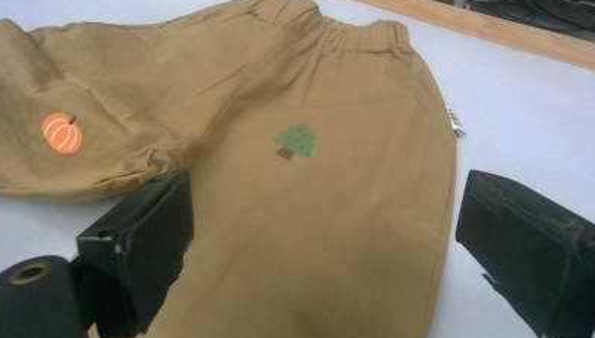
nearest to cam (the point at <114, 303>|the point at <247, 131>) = The point at <114, 303>
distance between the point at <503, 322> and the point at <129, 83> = 30 centimetres
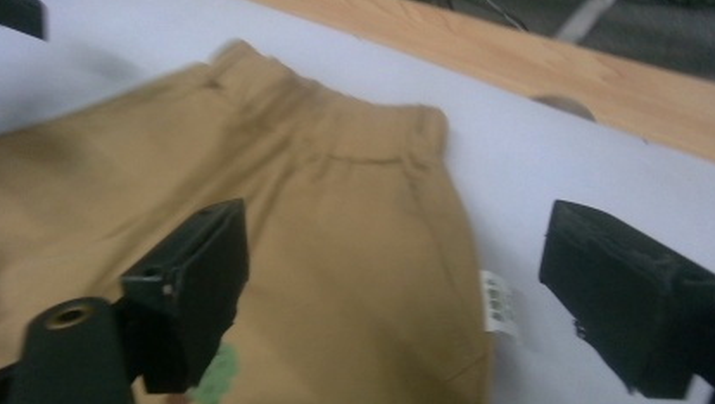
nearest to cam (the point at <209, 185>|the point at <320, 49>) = The point at <209, 185>
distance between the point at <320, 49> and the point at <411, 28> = 9 centimetres
